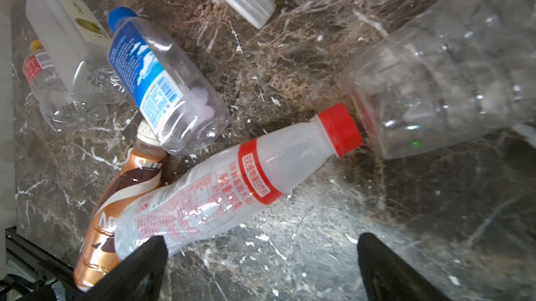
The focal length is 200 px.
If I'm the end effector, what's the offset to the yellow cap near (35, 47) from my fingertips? left 31.7 cm, up 6.1 cm and forward 24.1 cm
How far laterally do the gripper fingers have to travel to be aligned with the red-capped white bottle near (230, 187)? left 1.9 cm
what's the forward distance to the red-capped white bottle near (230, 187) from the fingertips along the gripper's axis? 3.8 cm
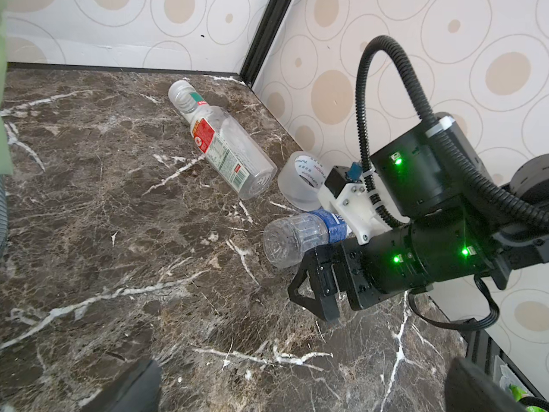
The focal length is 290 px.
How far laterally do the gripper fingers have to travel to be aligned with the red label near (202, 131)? left 14.0 cm
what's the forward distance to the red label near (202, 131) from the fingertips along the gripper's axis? 37.0 cm
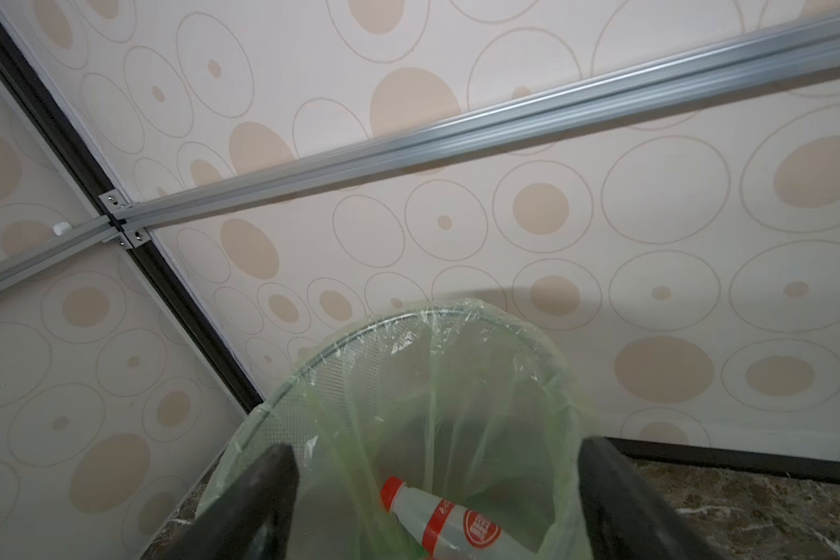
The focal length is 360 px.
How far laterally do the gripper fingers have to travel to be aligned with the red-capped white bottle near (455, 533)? right 1.8 cm
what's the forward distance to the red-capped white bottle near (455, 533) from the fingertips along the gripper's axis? 12.1 cm
